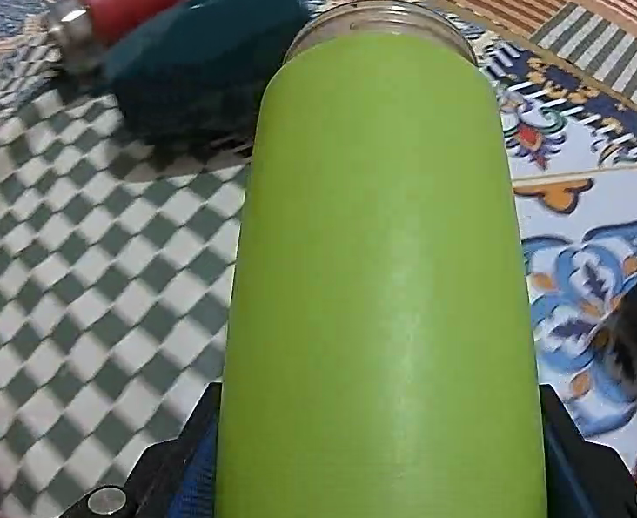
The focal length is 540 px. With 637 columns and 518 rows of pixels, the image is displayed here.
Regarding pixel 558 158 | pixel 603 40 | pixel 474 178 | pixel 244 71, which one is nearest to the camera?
pixel 474 178

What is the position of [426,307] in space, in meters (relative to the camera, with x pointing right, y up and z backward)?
(0.018, -0.008, -0.087)

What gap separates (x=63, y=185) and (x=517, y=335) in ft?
0.728

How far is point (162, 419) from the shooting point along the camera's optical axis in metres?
0.181

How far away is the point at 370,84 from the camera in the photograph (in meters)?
0.105

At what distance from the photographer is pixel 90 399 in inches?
7.31

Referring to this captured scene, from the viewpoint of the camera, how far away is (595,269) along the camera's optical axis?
0.662 feet

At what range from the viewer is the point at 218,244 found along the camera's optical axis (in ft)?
0.711

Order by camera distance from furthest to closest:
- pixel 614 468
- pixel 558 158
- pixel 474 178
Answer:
pixel 558 158 → pixel 474 178 → pixel 614 468

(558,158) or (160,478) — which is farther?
(558,158)

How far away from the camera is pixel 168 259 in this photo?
21.4 cm

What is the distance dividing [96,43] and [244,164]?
0.106 m

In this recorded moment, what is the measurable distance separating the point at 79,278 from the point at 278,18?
13.2 centimetres

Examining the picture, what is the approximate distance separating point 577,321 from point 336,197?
0.456ft

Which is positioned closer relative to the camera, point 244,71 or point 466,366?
point 466,366

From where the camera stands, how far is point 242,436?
3.49 inches

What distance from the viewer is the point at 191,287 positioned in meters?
0.208

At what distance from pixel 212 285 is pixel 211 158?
0.216 feet

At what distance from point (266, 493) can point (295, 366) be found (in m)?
0.022

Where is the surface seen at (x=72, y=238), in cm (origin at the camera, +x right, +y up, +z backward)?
(-11.0, 0.9, -22.3)

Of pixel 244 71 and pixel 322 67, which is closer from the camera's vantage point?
pixel 322 67

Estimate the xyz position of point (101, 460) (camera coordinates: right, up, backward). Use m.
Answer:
(-0.080, -0.071, -0.174)

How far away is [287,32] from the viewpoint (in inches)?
7.59
